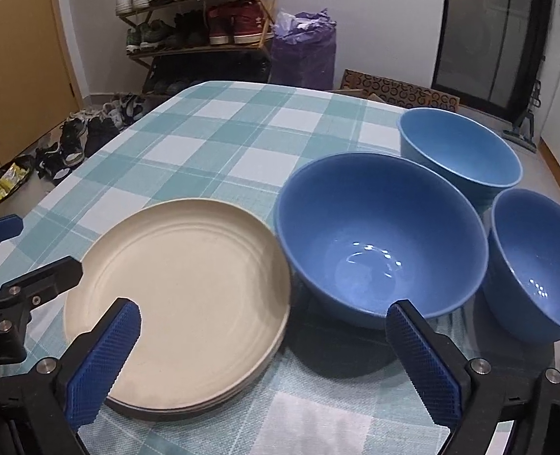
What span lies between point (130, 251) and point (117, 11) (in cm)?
120.6

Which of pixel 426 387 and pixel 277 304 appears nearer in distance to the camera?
pixel 426 387

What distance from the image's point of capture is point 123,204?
13.57 inches

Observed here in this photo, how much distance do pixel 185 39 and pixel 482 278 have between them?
4.009 feet

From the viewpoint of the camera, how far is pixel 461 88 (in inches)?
58.00

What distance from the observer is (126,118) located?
4.529 feet

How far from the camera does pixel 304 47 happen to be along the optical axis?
806 millimetres

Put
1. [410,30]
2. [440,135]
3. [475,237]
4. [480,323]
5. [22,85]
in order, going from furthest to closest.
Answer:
[22,85] > [410,30] > [440,135] > [480,323] > [475,237]

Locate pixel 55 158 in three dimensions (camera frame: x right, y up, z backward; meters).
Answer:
(-1.020, 0.307, -1.062)

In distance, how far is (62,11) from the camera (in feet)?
3.856

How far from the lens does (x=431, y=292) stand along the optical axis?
22.0 cm

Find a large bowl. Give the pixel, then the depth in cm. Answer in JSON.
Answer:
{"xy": [381, 233], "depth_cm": 28.2}

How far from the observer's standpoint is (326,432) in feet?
0.591

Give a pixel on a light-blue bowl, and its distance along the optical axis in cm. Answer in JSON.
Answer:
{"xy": [460, 152], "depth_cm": 35.7}

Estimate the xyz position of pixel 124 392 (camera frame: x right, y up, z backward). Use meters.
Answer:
(-0.115, -0.125, -0.179)

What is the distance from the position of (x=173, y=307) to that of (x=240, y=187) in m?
0.178

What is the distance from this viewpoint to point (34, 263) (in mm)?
273

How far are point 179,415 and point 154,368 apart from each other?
1.66 inches

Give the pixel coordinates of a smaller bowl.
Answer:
(546, 266)

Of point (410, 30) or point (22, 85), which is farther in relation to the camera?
point (22, 85)

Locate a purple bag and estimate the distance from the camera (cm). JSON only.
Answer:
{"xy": [303, 46], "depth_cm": 79.5}
